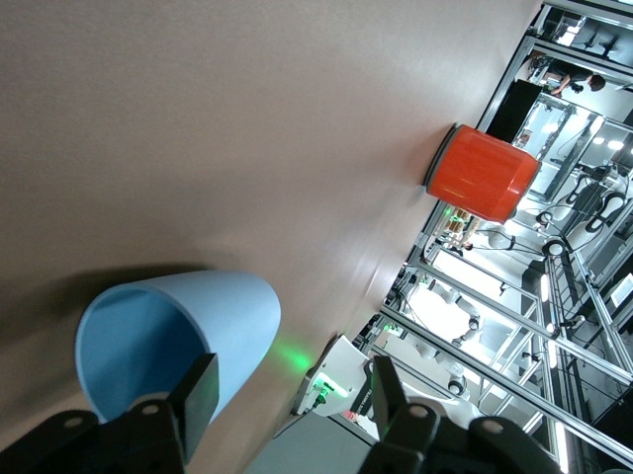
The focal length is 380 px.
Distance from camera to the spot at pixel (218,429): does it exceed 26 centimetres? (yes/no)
yes
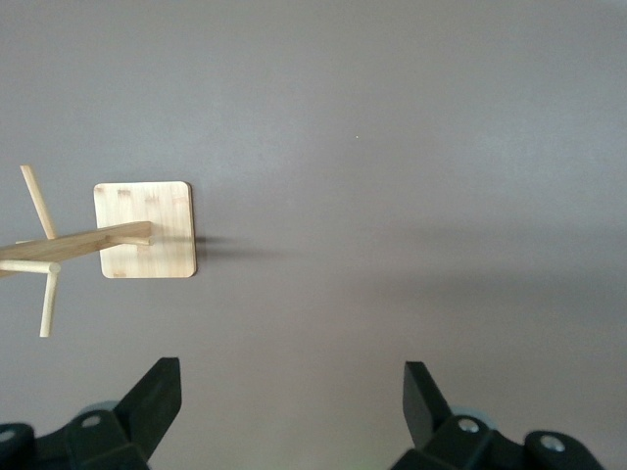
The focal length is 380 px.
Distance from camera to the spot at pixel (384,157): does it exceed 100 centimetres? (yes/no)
no
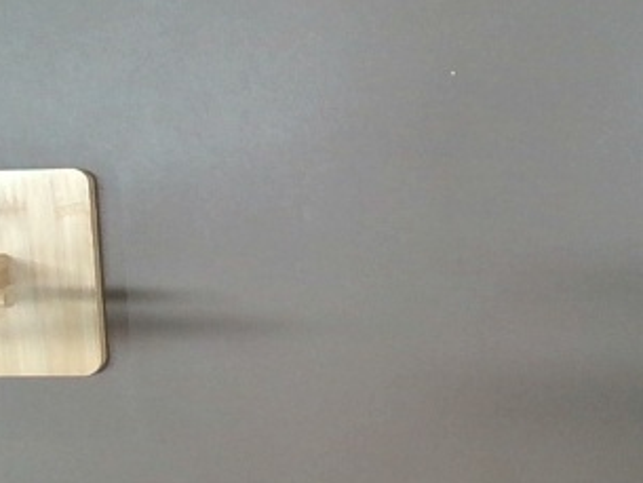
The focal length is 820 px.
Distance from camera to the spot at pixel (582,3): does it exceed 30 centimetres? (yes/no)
yes
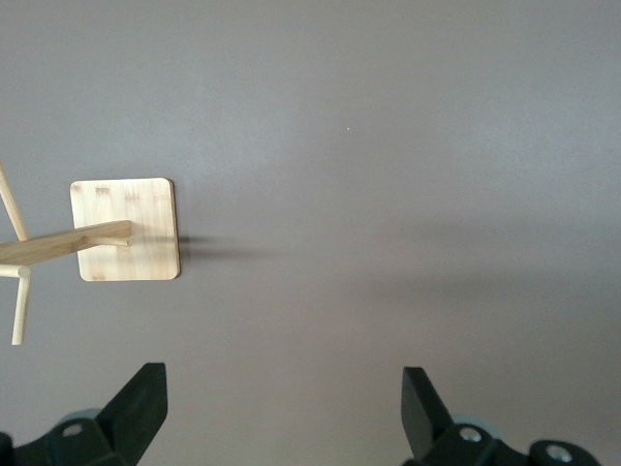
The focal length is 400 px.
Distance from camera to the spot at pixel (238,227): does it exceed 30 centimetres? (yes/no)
yes
